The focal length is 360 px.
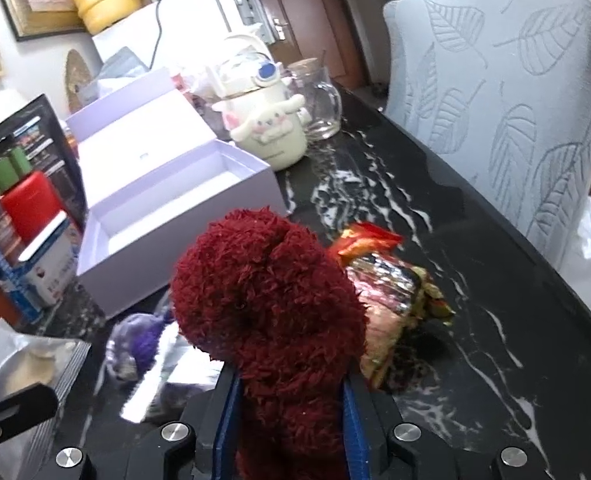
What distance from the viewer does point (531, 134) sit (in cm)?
31.5

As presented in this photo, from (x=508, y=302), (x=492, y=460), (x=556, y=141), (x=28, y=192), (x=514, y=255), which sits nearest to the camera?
(x=492, y=460)

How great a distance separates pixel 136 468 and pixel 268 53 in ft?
1.624

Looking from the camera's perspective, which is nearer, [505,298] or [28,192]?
[505,298]

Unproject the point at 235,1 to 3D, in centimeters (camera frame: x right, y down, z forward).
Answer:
(-19.9, -81.6, 101.6)

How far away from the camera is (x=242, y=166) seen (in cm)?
44.5

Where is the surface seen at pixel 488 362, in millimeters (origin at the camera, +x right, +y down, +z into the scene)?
(108, 66, 171)

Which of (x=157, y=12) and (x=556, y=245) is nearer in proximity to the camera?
(x=556, y=245)

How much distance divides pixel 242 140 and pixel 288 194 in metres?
0.092

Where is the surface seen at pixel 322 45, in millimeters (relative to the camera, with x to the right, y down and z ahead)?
(303, -2195, 3624)

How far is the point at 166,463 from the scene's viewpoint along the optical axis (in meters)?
0.064

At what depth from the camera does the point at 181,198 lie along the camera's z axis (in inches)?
20.34

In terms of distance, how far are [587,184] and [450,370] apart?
0.258m

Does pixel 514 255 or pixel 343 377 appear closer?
pixel 343 377

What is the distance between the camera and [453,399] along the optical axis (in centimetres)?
16.2

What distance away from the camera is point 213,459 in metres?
0.068

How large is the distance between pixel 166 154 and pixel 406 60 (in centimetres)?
44.0

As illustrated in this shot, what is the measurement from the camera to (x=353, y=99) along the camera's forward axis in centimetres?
69.2

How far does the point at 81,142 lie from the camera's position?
0.587 meters

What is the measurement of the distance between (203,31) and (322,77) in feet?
2.640

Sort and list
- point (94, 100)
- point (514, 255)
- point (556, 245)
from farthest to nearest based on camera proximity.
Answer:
point (94, 100) → point (556, 245) → point (514, 255)

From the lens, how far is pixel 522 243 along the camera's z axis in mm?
236

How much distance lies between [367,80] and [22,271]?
13.590ft
